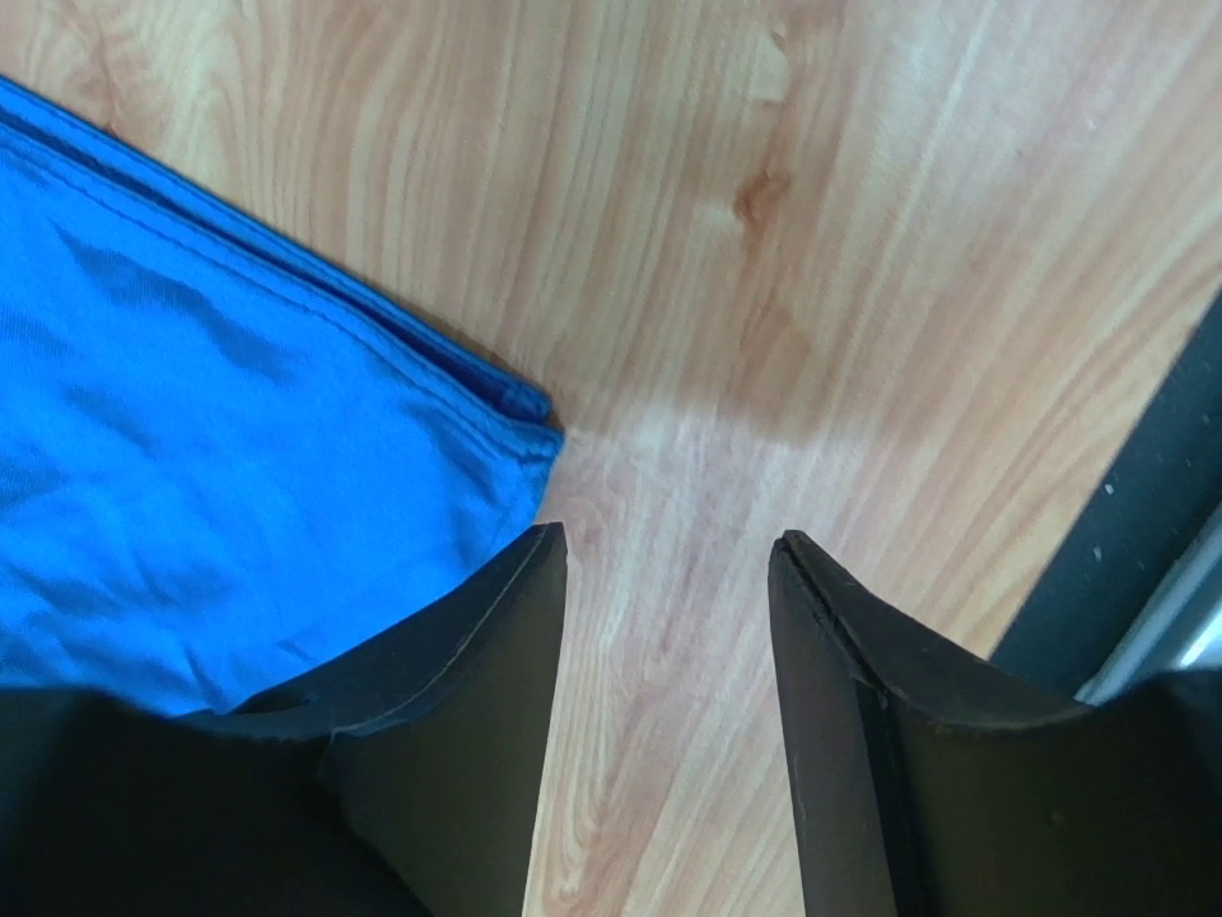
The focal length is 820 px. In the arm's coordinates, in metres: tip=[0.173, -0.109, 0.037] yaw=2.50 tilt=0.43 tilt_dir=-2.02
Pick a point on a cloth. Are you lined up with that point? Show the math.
Cloth: at (199, 466)
Going straight down, the gripper lands at: (677, 476)
Error right in the picture ≈ -0.109 m
Error up in the picture ≈ 0.000 m
Picture right, in the arm's axes = (cos(yaw), sin(yaw)) = (cos(2.50), sin(2.50)) = (-0.801, 0.598)
Picture up, in the arm's axes = (-sin(yaw), cos(yaw)) = (-0.598, -0.801)
Move = error right × picture right + error up × picture up = -0.109 × (-0.801, 0.598) + 0.000 × (-0.598, -0.801) = (0.087, -0.065) m
New position = tip + move = (0.173, -0.109) + (0.087, -0.065) = (0.260, -0.174) m
Distance to move = √(0.087² + (-0.065)²) = 0.109 m
Lined up (within 0.02 m)? 0.109 ≥ 0.02, so no
